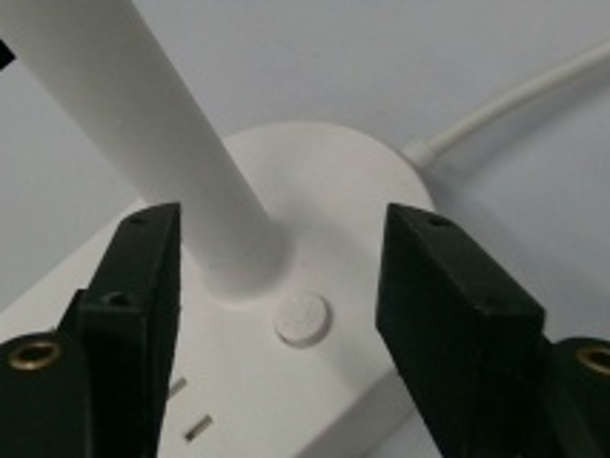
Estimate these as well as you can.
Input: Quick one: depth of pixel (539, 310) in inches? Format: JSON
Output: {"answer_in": 2.9}
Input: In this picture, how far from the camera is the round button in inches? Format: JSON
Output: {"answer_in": 6.2}
